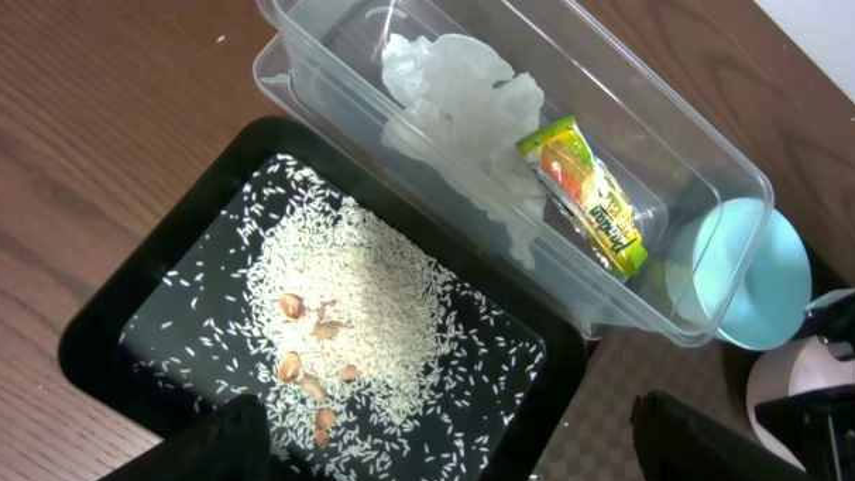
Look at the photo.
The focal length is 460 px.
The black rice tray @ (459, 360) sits 23.8 cm from the gripper's fingertips.
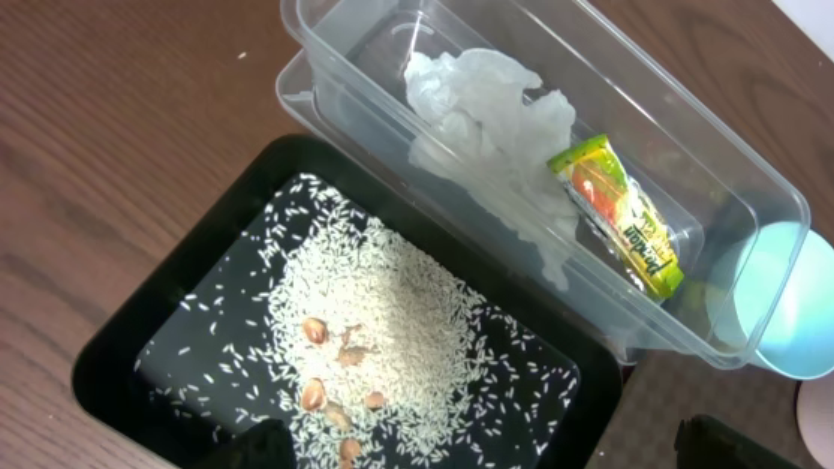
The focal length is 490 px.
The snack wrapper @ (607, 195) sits 29.5 cm from the gripper's fingertips.
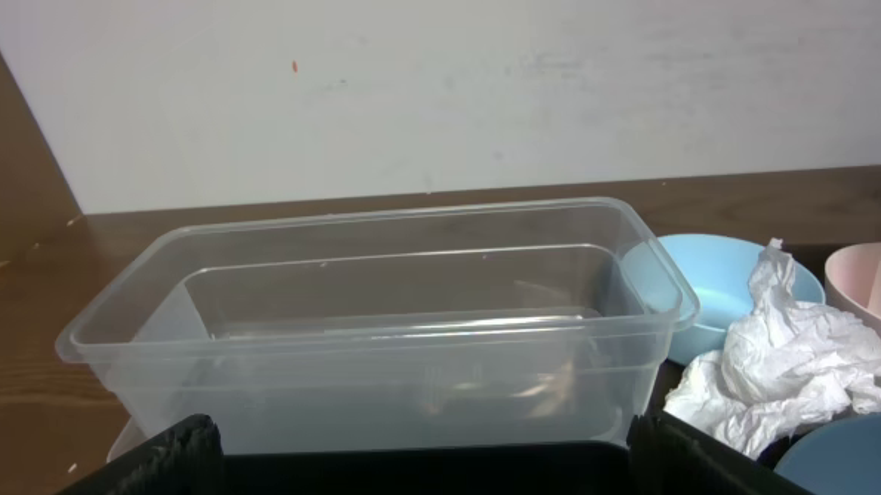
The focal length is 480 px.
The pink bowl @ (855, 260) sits 38.7 cm from the gripper's fingertips.
